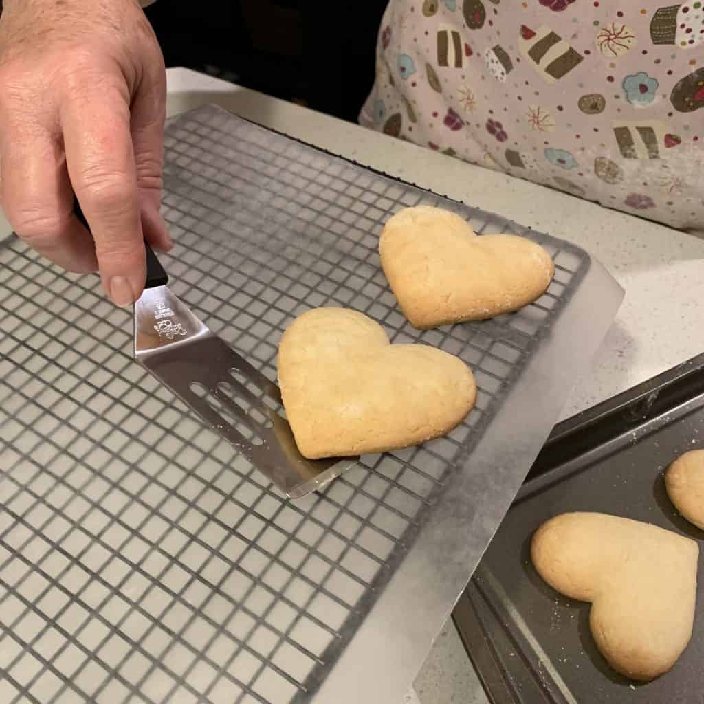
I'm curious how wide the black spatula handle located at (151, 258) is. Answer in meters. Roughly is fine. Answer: 0.02 meters, roughly.
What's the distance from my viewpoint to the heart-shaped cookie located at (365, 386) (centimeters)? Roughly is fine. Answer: It's 38 centimeters away.
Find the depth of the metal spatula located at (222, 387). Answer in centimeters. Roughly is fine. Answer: About 40 centimeters.
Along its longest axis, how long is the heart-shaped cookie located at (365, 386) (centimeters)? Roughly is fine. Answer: Estimated 7 centimeters.
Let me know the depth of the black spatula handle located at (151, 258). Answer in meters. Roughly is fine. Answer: Close to 0.41 meters.
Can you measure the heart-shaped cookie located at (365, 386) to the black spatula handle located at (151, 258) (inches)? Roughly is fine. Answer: 4 inches
